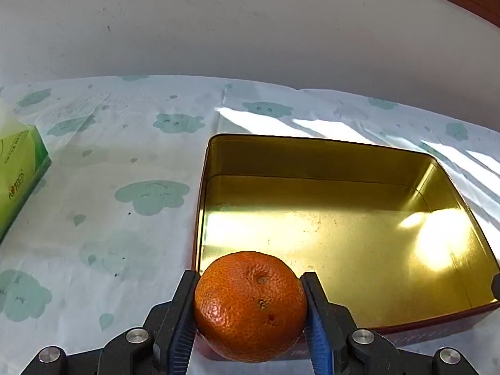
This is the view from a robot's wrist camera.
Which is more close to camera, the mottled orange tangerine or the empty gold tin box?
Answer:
the mottled orange tangerine
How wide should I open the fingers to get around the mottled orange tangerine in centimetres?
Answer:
3.8 centimetres
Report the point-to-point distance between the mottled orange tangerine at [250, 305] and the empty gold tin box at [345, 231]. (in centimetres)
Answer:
18.8 centimetres
